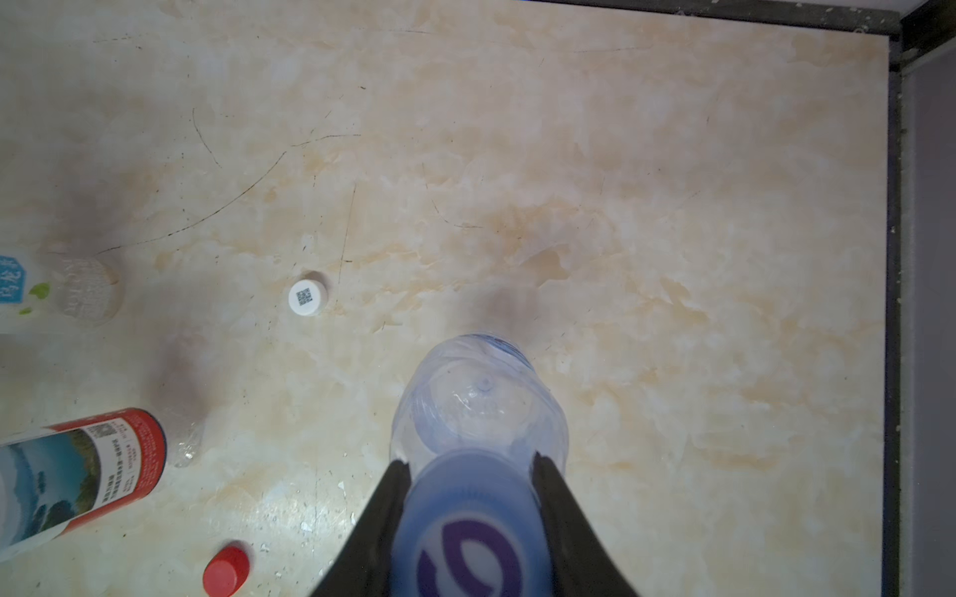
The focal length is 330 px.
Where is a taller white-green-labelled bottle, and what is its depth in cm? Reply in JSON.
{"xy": [81, 293], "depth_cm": 27.3}
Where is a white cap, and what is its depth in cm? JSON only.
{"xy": [306, 293], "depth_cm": 28.8}
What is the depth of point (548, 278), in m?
0.293
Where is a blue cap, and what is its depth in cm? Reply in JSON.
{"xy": [469, 546], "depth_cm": 6.1}
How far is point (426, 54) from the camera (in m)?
0.316
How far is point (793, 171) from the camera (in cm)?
29.5
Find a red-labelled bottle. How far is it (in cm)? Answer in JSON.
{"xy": [81, 467], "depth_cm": 20.3}
